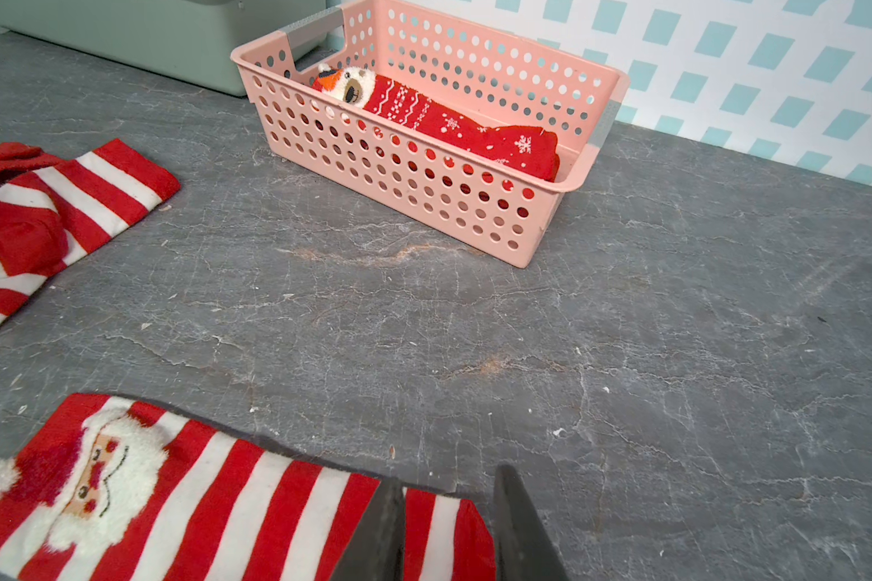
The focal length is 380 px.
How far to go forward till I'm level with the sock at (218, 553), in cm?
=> 4.4 cm
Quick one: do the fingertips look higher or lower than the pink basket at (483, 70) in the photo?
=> lower
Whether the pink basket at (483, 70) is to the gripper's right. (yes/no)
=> yes
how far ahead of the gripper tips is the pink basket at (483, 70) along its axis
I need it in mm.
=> 422 mm
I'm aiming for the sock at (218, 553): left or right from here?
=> left
